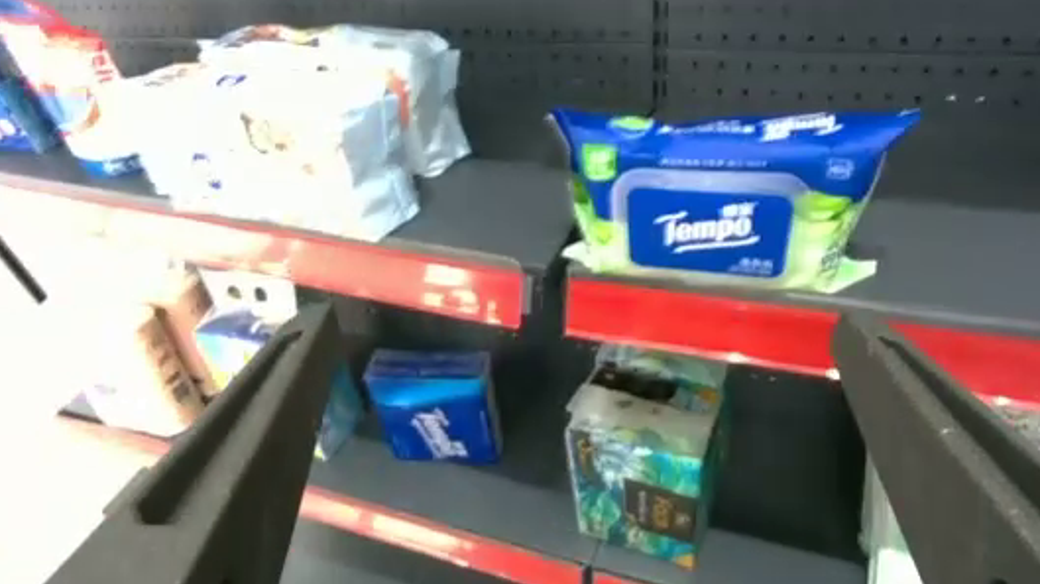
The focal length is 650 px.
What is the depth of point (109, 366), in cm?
99.0
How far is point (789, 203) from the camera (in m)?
0.37
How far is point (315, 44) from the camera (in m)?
0.56
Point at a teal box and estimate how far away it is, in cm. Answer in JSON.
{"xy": [645, 429], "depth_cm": 61.4}
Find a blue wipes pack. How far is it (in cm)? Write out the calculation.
Pixel: (714, 199)
Endpoints: (573, 200), (867, 200)
Size in pixels = 867 - 573 = 294 px
True size ≈ 17.6 cm
Depth = focal length * true size / size in pixels = 650 * 17.6 / 294 = 38.9 cm
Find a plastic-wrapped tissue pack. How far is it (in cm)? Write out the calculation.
Pixel: (270, 142)
Endpoints: (264, 219), (289, 68)
Size in pixels = sqrt((289 - 264)^2 + (219 - 68)^2) = 153 px
True size ≈ 12.2 cm
Depth = focal length * true size / size in pixels = 650 * 12.2 / 153 = 51.8 cm
